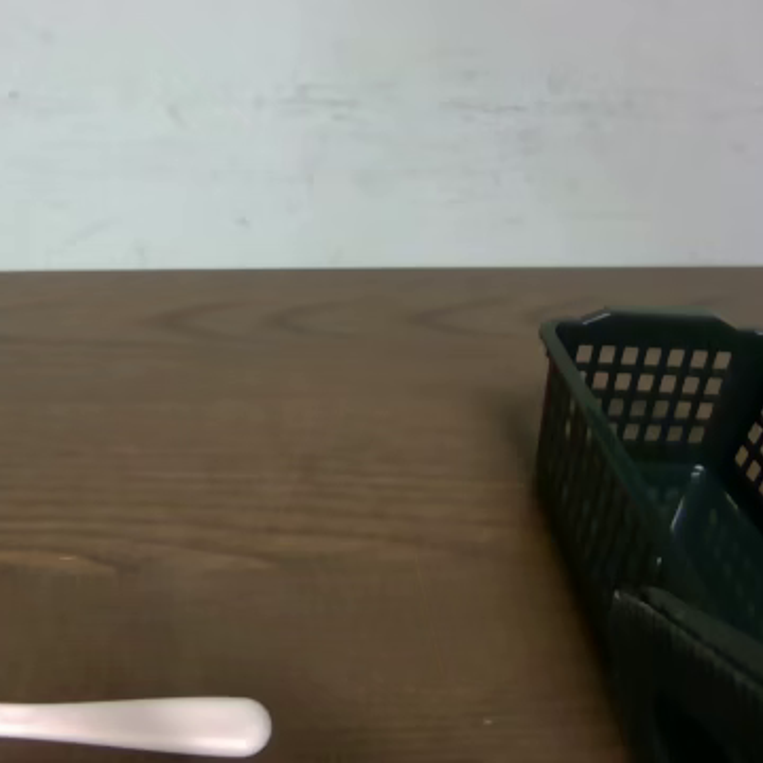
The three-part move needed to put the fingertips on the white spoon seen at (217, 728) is 2.4 centimetres to the left, 15.4 centimetres down and 10.0 centimetres forward.
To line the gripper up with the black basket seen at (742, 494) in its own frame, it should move 23.7 centimetres to the right and 13.5 centimetres down.
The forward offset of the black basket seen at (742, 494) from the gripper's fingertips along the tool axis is 22.1 centimetres.
